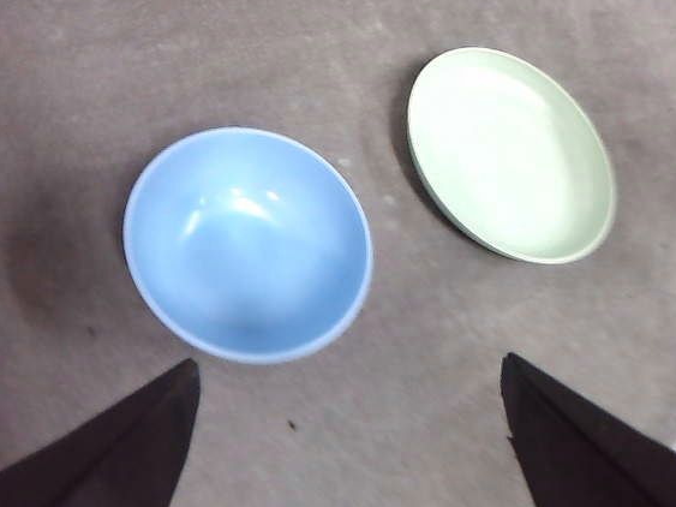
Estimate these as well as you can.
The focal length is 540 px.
[request] how far away is the point at [599, 151] from the camera in this shot
[reply] 19.0 inches
[request] Please tell me the depth of the plate at [513, 154] as seen from the camera.
[reply] 18.5 inches
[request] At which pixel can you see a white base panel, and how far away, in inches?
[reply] I can't tell, because I don't see any white base panel.
